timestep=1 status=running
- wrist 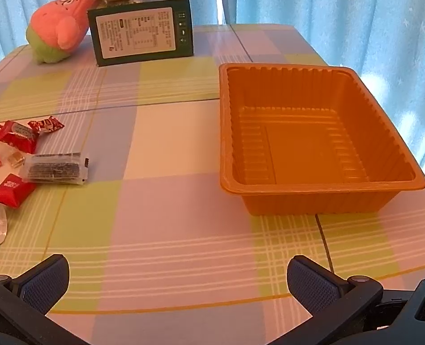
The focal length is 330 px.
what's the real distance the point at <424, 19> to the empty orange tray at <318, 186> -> 32.7 inches.
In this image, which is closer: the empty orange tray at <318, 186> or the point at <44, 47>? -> The empty orange tray at <318, 186>.
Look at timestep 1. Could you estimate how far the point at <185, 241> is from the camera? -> 13.3 inches.
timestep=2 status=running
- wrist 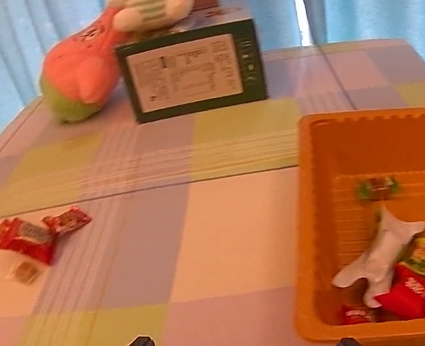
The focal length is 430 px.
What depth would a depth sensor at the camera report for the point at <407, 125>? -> 16.8 inches.
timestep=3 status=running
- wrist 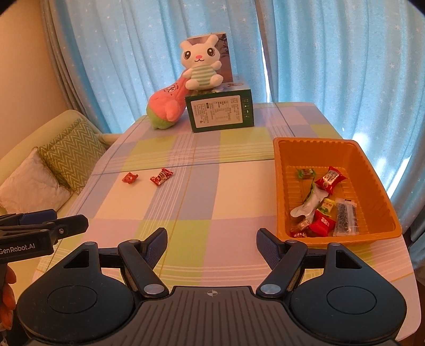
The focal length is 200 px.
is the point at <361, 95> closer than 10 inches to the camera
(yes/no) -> No.
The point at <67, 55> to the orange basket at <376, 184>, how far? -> 71.1 inches.
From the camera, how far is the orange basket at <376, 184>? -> 11.0 inches.
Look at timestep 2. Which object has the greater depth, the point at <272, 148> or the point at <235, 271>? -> The point at <272, 148>.
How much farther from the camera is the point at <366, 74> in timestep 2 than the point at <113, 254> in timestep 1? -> 13.4 inches.
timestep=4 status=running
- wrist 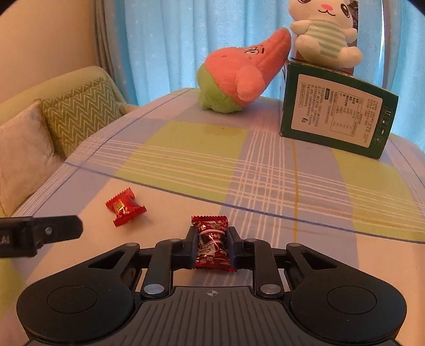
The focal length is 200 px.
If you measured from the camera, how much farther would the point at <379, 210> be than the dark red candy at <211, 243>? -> 2.1 inches.
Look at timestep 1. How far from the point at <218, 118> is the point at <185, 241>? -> 8.8 inches.
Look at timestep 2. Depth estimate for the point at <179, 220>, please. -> 18.3 inches.
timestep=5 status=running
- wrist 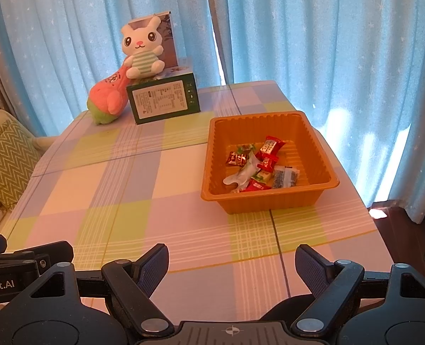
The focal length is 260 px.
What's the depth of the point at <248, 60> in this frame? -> 39.4 inches.
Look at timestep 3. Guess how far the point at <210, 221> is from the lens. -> 14.8 inches.
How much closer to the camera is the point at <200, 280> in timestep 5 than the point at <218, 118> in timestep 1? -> 5.4 inches.
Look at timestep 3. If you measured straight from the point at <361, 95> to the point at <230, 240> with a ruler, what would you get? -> 33.2 inches.
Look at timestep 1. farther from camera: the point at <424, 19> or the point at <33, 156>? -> The point at <424, 19>.
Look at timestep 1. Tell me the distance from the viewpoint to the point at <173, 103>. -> 21.1 inches.
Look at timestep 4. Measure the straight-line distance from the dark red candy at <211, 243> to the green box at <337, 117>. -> 11.0 inches.
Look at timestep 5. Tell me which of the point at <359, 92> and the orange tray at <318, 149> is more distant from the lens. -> The point at <359, 92>.
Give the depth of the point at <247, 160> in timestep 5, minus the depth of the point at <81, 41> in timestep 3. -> -14.4 inches.
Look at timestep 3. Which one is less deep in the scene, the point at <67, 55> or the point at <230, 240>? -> The point at <230, 240>.
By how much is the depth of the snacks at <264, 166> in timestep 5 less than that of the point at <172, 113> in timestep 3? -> 5.0 inches.
